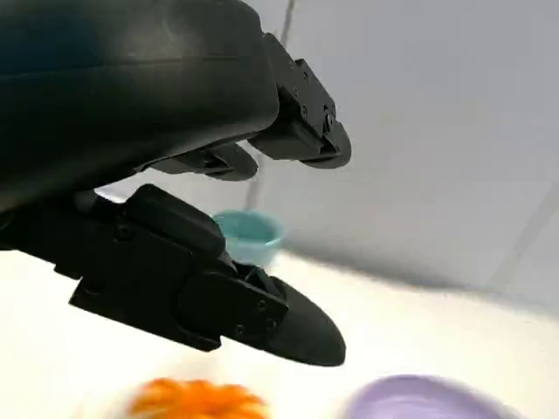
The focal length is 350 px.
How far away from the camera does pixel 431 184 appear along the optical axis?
0.433 m

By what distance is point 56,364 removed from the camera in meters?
0.276

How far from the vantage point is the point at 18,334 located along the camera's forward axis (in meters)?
0.294

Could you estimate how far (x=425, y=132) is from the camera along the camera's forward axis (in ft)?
1.322

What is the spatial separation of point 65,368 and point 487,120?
1.552 ft

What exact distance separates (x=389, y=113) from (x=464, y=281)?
27.0 centimetres

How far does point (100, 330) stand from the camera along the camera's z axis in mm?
312

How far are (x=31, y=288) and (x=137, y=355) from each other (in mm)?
142

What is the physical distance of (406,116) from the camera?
398 millimetres

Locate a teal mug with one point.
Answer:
[250, 236]

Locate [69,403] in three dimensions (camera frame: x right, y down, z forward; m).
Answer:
(-0.159, 0.143, 0.251)

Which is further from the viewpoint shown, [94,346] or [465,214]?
[465,214]

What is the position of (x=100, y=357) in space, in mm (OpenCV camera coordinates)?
(-156, 125, 289)

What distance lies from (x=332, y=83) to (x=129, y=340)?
336mm

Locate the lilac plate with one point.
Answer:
(419, 397)

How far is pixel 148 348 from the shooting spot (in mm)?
306

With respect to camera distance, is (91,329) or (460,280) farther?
(460,280)

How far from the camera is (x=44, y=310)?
32.1 cm
